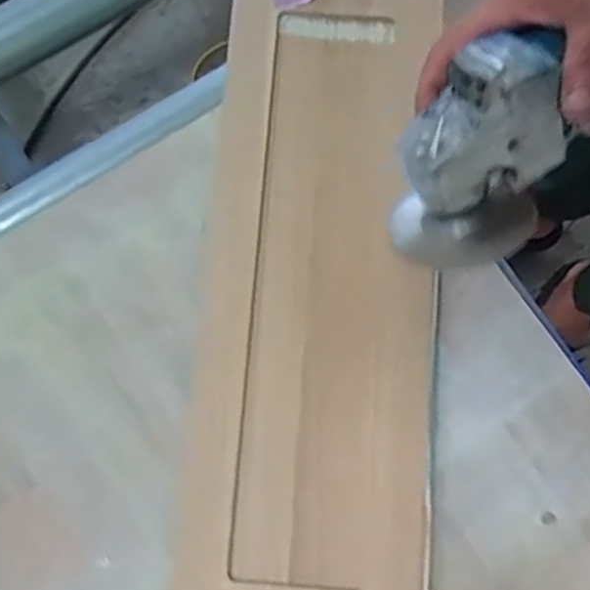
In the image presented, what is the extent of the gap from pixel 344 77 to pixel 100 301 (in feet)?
0.903

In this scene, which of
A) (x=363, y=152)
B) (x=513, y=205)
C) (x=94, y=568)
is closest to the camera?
(x=513, y=205)

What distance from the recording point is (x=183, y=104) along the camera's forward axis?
66.4 centimetres

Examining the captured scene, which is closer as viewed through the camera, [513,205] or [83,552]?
[513,205]

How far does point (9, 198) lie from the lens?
64.7 cm

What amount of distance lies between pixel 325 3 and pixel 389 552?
453 mm

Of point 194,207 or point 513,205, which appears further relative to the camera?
point 194,207

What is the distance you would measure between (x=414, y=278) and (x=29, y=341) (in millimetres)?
312

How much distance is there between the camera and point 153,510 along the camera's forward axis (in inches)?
21.51

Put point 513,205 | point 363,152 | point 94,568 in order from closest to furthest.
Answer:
point 513,205 → point 94,568 → point 363,152

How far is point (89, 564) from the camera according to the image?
0.546 meters

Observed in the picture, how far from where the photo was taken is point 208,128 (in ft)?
2.080

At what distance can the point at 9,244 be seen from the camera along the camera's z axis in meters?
0.622

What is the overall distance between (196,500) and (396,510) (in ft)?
0.492

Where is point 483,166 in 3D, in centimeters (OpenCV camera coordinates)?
(10.6, -7.2, 42.1)

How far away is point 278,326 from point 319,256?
0.065 m

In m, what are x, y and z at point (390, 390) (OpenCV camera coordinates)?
(0.074, 0.074, 0.574)

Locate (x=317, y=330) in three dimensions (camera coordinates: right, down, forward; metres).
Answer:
(0.018, 0.028, 0.576)

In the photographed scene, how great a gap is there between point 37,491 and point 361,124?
0.388 m

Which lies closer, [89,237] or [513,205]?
[513,205]

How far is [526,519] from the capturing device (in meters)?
0.556

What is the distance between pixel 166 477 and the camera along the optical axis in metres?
0.550

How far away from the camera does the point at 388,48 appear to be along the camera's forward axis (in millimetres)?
639
